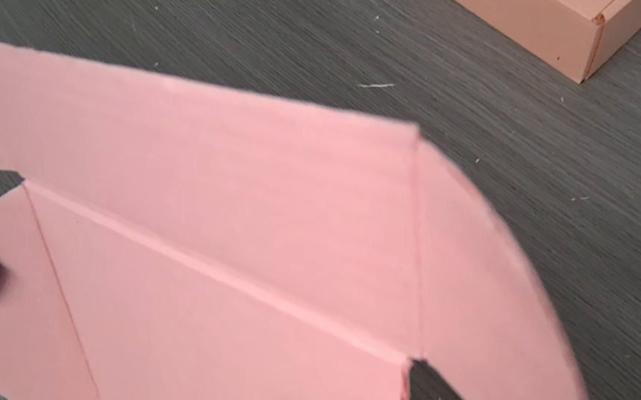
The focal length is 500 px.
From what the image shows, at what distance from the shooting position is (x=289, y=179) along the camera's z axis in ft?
0.284

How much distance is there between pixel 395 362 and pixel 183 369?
3.05 inches

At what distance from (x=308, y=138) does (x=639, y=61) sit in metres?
0.284

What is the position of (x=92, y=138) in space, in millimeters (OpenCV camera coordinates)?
(-50, -12, 125)

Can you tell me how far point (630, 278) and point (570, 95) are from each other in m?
0.111

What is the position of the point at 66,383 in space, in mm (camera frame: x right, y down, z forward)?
(-89, 63, 193)

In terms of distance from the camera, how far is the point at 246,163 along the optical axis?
9.3 cm

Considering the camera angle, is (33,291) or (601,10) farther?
(601,10)

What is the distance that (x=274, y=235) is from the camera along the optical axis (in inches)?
3.78

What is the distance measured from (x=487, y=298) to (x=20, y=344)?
0.177 meters

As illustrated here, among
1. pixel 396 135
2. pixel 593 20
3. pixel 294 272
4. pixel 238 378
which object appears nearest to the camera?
pixel 396 135

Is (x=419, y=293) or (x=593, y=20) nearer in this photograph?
(x=419, y=293)

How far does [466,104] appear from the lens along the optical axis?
295 millimetres

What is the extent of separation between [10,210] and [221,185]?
0.330 ft

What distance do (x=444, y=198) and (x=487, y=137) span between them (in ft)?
0.751

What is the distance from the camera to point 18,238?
0.567 ft

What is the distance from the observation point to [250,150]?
9.0 cm

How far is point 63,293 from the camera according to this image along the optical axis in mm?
175

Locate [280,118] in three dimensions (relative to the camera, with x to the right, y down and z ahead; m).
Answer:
(-0.005, -0.012, 0.082)

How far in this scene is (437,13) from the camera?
33.9 cm

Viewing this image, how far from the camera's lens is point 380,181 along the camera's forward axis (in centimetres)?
7.4

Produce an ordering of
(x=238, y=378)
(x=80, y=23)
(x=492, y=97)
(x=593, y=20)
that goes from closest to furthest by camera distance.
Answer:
(x=238, y=378) → (x=593, y=20) → (x=492, y=97) → (x=80, y=23)

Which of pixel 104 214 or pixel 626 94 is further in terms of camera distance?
pixel 626 94
